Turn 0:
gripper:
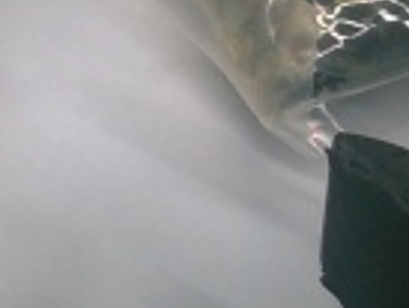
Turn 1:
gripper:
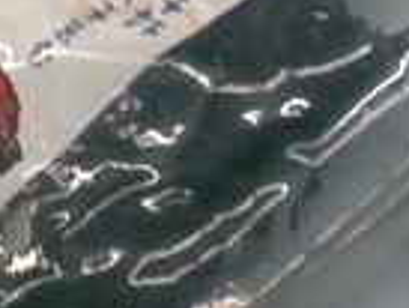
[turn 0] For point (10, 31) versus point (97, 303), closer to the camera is point (97, 303).
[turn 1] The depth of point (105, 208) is three inches.
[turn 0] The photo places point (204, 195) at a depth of six inches.
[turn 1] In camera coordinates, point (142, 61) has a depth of four inches.
